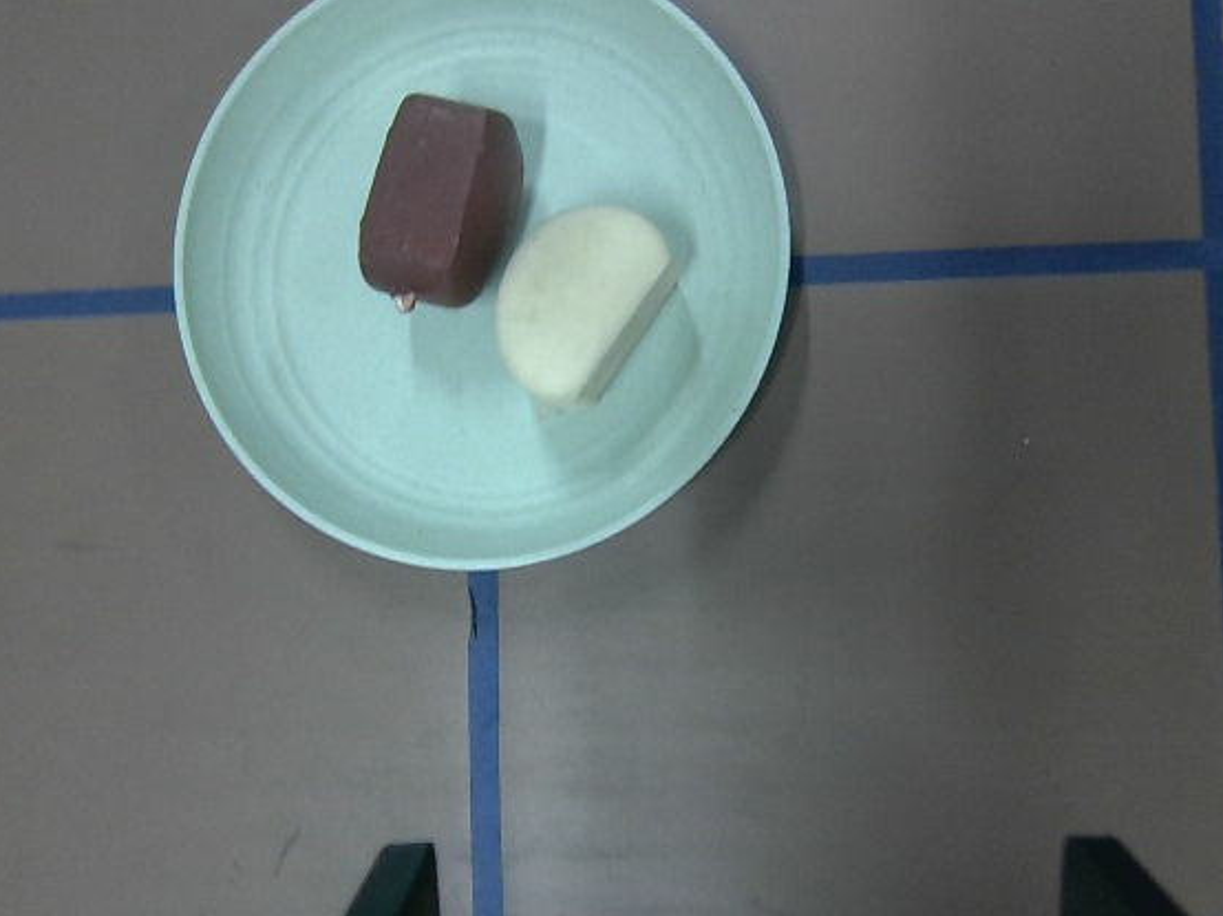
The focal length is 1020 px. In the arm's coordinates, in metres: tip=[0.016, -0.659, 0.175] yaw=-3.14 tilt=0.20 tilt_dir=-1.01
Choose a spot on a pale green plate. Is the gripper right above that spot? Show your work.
Pale green plate: at (385, 422)
Spot straight below the gripper: (760, 709)
Gap right in the picture ≈ -0.124 m
Gap up in the picture ≈ 0.095 m
Picture right, in the arm's axes = (cos(yaw), sin(yaw)) = (cos(-3.14), sin(-3.14)) = (-1.000, -0.002)
Picture up, in the arm's axes = (-sin(yaw), cos(yaw)) = (0.002, -1.000)
Move = gap right × picture right + gap up × picture up = -0.124 × (-1.000, -0.002) + 0.095 × (0.002, -1.000) = (0.124, -0.095) m
Target = tip + move = (0.016, -0.659) + (0.124, -0.095) = (0.140, -0.754) m
Distance to move = √(0.124² + (-0.095)²) = 0.156 m
Lined up (within 0.02 m)? 0.156 ≥ 0.02, so no
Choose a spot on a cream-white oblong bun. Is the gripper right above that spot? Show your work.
Cream-white oblong bun: at (586, 283)
Spot straight below the gripper: (760, 709)
Gap right in the picture ≈ -0.049 m
Gap up in the picture ≈ 0.131 m
Picture right, in the arm's axes = (cos(yaw), sin(yaw)) = (cos(-3.14), sin(-3.14)) = (-1.000, -0.002)
Picture up, in the arm's axes = (-sin(yaw), cos(yaw)) = (0.002, -1.000)
Move = gap right × picture right + gap up × picture up = -0.049 × (-1.000, -0.002) + 0.131 × (0.002, -1.000) = (0.049, -0.131) m
Target = tip + move = (0.016, -0.659) + (0.049, -0.131) = (0.065, -0.790) m
Distance to move = √(0.049² + (-0.131)²) = 0.140 m
Lined up (within 0.02 m)? 0.140 ≥ 0.02, so no
